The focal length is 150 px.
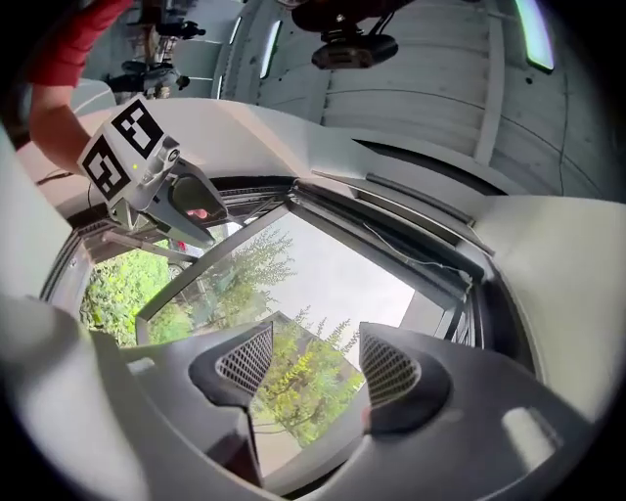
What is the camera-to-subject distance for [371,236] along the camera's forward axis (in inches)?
15.62

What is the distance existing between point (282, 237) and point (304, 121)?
0.458 m

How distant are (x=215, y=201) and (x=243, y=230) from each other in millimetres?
338

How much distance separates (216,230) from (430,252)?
65.1 centimetres

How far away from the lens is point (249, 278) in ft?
1.423

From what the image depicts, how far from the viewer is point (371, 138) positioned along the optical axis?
0.995 metres

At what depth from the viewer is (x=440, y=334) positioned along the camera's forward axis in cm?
24.0

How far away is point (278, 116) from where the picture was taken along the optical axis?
1.297 feet

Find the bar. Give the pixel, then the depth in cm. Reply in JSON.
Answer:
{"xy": [410, 240], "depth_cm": 33.7}

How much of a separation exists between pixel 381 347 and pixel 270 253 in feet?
1.488

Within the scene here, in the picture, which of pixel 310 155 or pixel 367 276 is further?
pixel 310 155

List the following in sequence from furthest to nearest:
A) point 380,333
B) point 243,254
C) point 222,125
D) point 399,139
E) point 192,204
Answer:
point 399,139 → point 243,254 → point 222,125 → point 192,204 → point 380,333

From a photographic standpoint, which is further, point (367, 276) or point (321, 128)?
point (321, 128)

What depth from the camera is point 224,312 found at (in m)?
0.371

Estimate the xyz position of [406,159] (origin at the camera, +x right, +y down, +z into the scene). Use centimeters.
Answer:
(67.7, -64.8, 85.9)

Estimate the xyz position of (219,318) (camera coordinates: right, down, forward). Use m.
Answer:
(-0.260, 0.192, 0.361)

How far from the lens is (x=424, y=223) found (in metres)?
0.817

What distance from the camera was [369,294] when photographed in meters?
0.361
